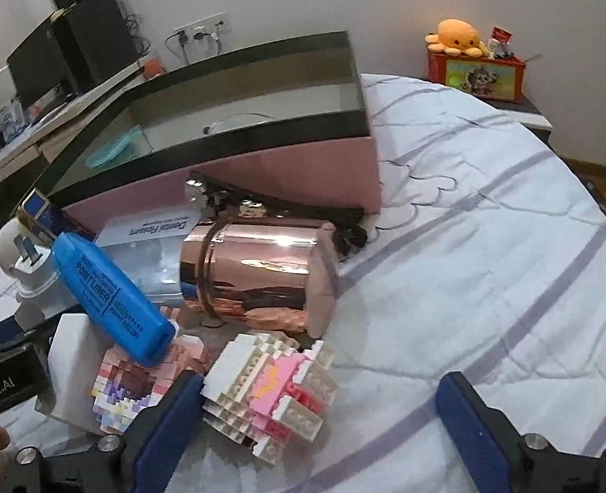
Does the striped quilt seen at (485,243) lie beyond 290 mm of the camera? Reply YES or NO.
=> NO
Does the orange plush seen at (459,39) lie beyond 1900 mm of the camera? Reply YES or NO.
=> NO
Does the spot at (102,363) lie beyond 53 mm of the camera? Reply YES or NO.
=> YES
Does the spot at (240,29) lie beyond 700 mm of the camera? Reply YES or NO.
=> YES
